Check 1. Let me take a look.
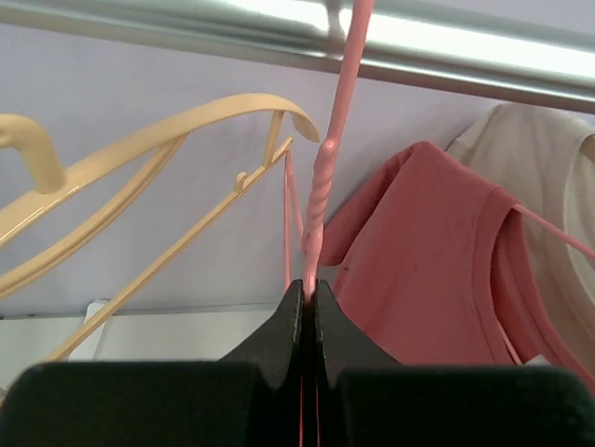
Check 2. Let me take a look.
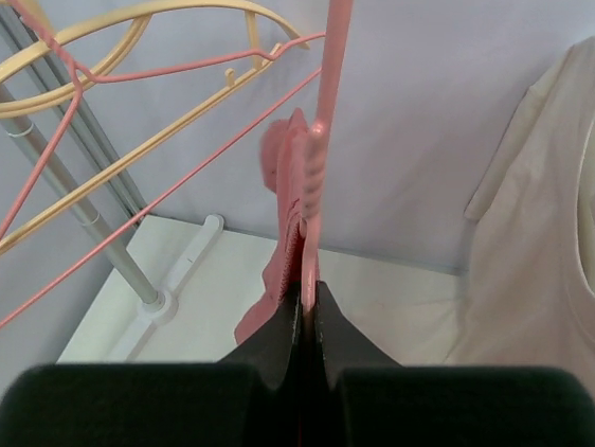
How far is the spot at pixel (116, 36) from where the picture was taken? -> 488 mm.
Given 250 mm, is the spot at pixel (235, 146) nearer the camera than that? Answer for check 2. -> No.
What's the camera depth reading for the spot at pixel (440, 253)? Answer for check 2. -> 655 mm.
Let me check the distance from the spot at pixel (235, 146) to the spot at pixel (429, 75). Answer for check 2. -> 281 mm.
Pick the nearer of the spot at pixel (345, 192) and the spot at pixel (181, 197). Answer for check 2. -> The spot at pixel (345, 192).
